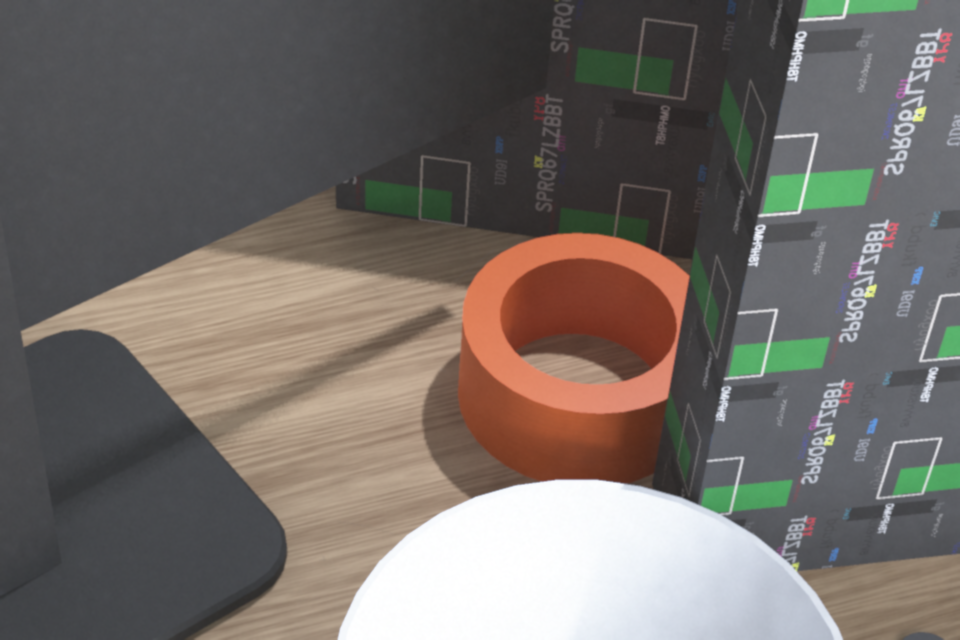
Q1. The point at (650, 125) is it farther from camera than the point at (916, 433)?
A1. Yes.

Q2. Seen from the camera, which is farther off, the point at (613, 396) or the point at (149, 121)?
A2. The point at (613, 396).

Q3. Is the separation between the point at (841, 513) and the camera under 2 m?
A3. Yes.

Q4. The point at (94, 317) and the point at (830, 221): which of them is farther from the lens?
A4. The point at (94, 317).

